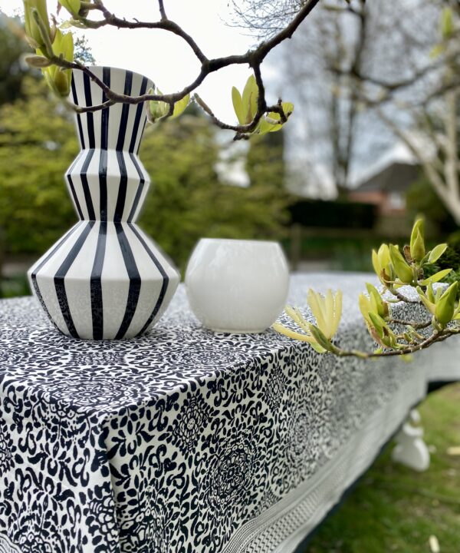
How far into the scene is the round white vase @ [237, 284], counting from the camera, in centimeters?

74.3 centimeters

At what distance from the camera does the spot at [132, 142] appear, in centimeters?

75.3 centimeters

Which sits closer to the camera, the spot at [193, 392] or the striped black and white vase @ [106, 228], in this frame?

the spot at [193, 392]

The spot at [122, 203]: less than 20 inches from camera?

no

